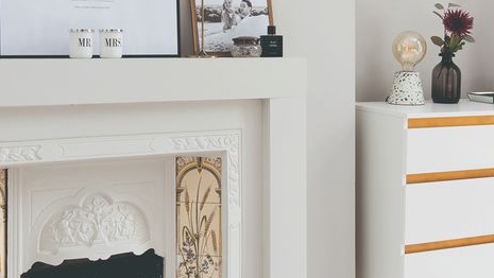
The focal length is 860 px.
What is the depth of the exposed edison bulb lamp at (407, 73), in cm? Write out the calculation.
Edges: (409, 31), (406, 105)
True size ≈ 26.5 cm
Size in pixels = √((409 − 406)² + (105 − 31)²) = 74 px
Depth = focal length × true size / size in pixels = 860 × 26.5 / 74 = 308.0 cm
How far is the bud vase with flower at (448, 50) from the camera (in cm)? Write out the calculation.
Edges: (453, 3), (448, 103)
True size ≈ 36.4 cm
Size in pixels = √((453 − 448)² + (103 − 3)²) = 100 px
Depth = focal length × true size / size in pixels = 860 × 36.4 / 100 = 313.0 cm
